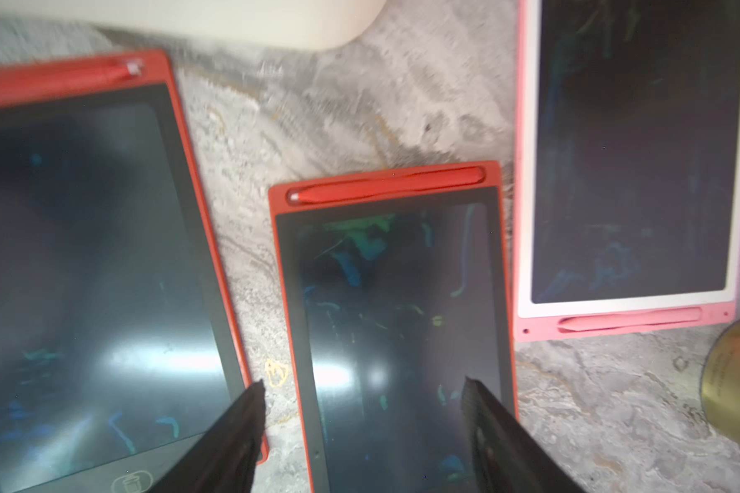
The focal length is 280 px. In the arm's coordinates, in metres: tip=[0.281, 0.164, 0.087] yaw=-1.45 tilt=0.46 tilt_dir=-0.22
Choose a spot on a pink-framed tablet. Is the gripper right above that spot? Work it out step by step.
Pink-framed tablet: at (634, 67)
Spot straight below the gripper: (343, 323)
Offset right in the picture ≈ 0.196 m
Offset up in the picture ≈ 0.159 m
Picture right, in the arm's axes = (cos(yaw), sin(yaw)) = (cos(-1.45), sin(-1.45)) = (0.121, -0.993)
Picture up, in the arm's axes = (-sin(yaw), cos(yaw)) = (0.993, 0.121)
Move = offset right * picture right + offset up * picture up = 0.196 * (0.121, -0.993) + 0.159 * (0.993, 0.121) = (0.182, -0.175) m
Target = tip + move = (0.281, 0.164) + (0.182, -0.175) = (0.463, -0.011) m
Distance to move = sqrt(0.182^2 + (-0.175)^2) = 0.252 m
Lined up (within 0.02 m)? 0.252 >= 0.02, so no
